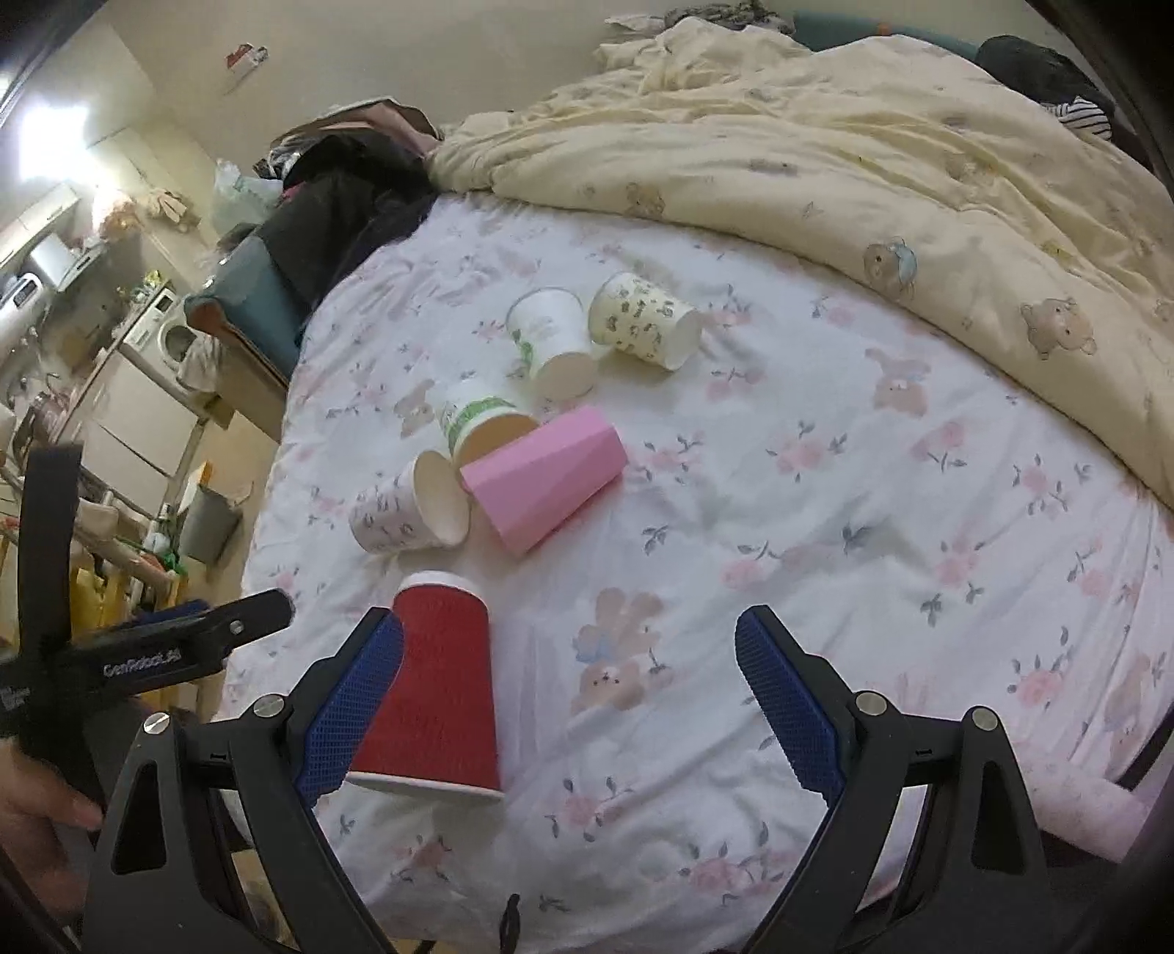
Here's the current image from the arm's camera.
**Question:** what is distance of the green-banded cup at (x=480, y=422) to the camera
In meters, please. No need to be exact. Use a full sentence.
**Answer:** The green-banded cup at (x=480, y=422) sits 0.29m from the camera.

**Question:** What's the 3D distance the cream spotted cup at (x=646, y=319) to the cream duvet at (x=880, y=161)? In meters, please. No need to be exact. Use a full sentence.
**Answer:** The Euclidean distance from the cream spotted cup at (x=646, y=319) to the cream duvet at (x=880, y=161) measures 0.37m.

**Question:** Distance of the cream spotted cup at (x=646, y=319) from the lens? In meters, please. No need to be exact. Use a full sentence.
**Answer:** In this image, the depth of the cream spotted cup at (x=646, y=319) is roughly 0.31m.

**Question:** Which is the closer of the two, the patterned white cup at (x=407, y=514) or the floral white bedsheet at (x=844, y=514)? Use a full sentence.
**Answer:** Looking at the patterned white cup at (x=407, y=514) and the floral white bedsheet at (x=844, y=514), what sits nearer the lens is the floral white bedsheet.

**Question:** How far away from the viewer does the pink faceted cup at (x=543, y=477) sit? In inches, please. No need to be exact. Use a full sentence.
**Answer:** The pink faceted cup at (x=543, y=477) appears at a camera distance of 11in.

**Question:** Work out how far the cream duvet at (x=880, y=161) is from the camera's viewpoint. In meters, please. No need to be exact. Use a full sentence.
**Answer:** The cream duvet at (x=880, y=161) is at a depth of 0.30m.

